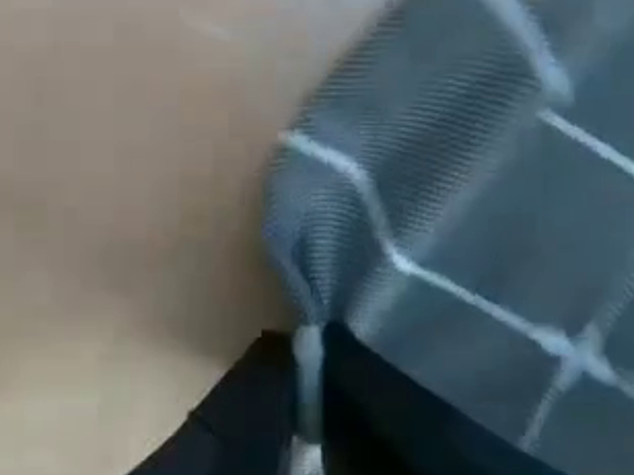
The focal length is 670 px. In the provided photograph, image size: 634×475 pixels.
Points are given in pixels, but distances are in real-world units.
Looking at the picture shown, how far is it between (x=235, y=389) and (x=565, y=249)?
0.075 m

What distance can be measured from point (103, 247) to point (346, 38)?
5.7cm

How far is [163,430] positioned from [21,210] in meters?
0.049

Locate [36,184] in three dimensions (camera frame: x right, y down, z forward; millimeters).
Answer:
(-49, -9, 113)

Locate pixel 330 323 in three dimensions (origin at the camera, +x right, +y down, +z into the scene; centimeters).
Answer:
(0.2, 1.4, 10.9)

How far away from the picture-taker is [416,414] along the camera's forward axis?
75mm

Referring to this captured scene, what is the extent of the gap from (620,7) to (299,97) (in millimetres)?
58

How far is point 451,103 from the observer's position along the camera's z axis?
12.0 cm

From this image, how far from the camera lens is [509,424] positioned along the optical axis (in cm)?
13.0

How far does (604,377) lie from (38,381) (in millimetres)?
107

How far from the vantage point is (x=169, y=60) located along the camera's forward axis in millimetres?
113

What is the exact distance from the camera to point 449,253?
0.124 meters

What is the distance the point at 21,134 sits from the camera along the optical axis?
4.37 inches

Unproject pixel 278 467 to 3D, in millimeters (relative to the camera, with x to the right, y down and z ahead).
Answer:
(-4, 22, 64)

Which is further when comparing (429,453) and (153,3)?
(153,3)

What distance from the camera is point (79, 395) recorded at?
12.0 cm

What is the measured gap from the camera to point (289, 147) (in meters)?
0.117

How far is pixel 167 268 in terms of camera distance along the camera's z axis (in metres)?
0.119

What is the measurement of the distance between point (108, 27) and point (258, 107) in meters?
0.029

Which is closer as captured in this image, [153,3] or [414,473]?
[414,473]

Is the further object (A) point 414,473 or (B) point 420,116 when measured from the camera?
(B) point 420,116
